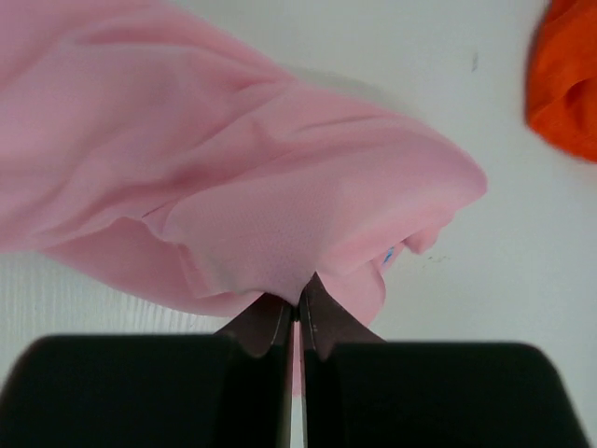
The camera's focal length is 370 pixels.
Between pixel [28, 227] and pixel [549, 301], the greater distance from the camera belongs to pixel [549, 301].
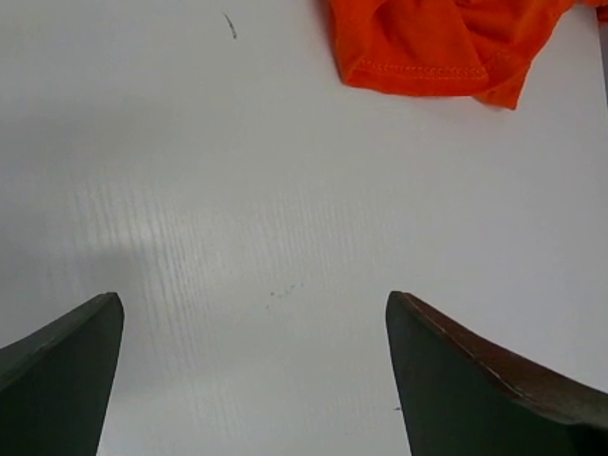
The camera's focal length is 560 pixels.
Between pixel [496, 274] and pixel [475, 419], the greater distance from the camera belongs to pixel [496, 274].
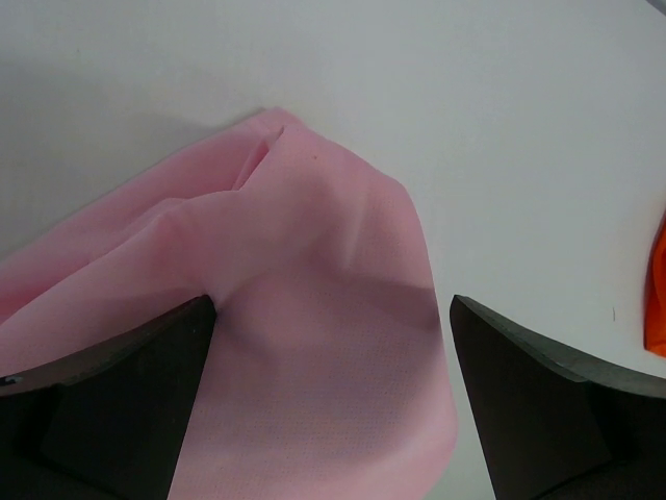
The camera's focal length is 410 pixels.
Between pixel [113, 320] and pixel [389, 91], the greater distance from the camera belongs to pixel [389, 91].
